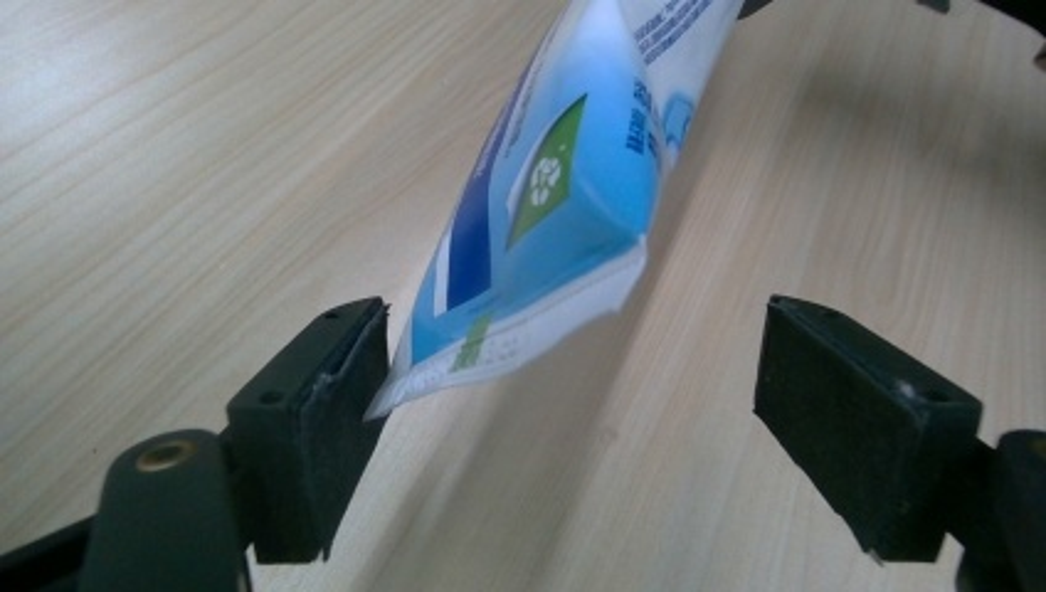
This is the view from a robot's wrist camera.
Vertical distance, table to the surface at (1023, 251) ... 0.0 inches
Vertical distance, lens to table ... 6.7 inches
